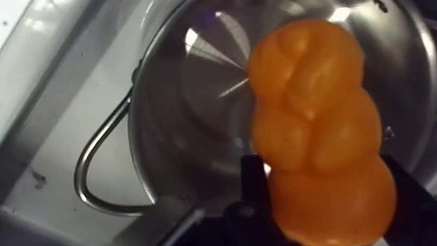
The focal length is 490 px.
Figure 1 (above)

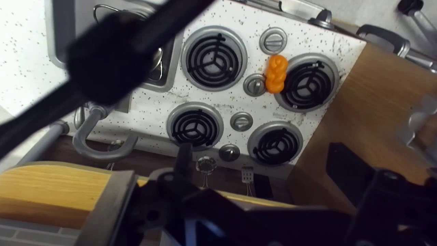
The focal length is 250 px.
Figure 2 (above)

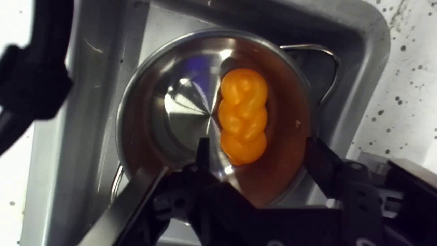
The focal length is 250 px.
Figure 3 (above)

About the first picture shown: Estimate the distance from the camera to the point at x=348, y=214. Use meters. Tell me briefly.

0.134 m or so.

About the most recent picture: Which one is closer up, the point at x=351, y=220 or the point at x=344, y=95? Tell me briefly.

Going with the point at x=351, y=220.

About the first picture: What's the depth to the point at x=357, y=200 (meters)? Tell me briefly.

About 0.135 m from the camera.

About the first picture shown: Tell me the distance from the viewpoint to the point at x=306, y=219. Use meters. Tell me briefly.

It's roughly 0.137 m from the lens.

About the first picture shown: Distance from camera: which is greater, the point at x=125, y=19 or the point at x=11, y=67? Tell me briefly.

It would be the point at x=125, y=19.

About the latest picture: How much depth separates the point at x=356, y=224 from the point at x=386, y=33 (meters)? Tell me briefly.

I'd say 0.062 m.

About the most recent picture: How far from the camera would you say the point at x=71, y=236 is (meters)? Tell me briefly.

It's 0.178 m away.

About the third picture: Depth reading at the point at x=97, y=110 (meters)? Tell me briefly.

Its depth is about 0.165 m.

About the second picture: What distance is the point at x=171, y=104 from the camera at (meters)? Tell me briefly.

About 0.563 m.

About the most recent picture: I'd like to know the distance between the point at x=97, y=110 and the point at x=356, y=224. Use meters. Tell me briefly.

Looks like 0.156 m.

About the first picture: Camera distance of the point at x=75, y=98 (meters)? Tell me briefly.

Around 0.203 m.

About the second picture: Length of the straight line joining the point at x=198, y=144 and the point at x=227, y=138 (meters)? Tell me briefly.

My estimate is 0.071 m.

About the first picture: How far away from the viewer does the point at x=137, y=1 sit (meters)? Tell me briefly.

Its depth is about 0.195 m.

